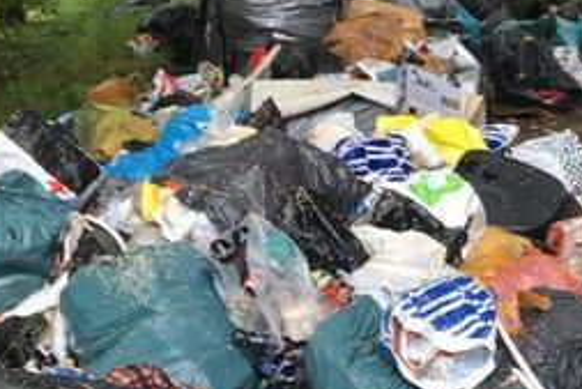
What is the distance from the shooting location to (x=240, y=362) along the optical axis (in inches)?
141

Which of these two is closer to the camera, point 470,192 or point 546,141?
point 470,192

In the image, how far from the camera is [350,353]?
3.49 metres

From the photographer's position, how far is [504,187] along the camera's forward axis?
4.72 m

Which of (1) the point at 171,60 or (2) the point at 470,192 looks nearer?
(2) the point at 470,192

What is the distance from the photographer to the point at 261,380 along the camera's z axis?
12.1 feet

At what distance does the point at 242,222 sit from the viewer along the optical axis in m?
4.10

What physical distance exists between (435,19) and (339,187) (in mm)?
3434

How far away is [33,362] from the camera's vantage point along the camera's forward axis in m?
3.84

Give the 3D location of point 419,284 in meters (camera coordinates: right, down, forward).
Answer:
(0.48, 0.33, 3.90)

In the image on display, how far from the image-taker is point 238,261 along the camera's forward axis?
392 cm

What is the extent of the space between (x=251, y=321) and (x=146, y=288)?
1.26 ft

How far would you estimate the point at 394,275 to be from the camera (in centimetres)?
404

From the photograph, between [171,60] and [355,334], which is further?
[171,60]

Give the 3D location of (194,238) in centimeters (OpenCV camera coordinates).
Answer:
(-36, 17, 410)

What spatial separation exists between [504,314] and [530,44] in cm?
388

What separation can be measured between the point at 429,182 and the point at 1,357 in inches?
73.3

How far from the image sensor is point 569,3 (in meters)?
8.92

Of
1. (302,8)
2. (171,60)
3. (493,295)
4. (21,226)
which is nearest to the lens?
(493,295)

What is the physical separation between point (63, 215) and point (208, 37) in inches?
121

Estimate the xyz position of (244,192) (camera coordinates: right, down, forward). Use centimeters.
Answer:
(-18, -1, 429)

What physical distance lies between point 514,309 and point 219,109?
257 centimetres

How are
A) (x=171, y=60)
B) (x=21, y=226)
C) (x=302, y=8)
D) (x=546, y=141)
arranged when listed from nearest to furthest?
1. (x=21, y=226)
2. (x=546, y=141)
3. (x=302, y=8)
4. (x=171, y=60)
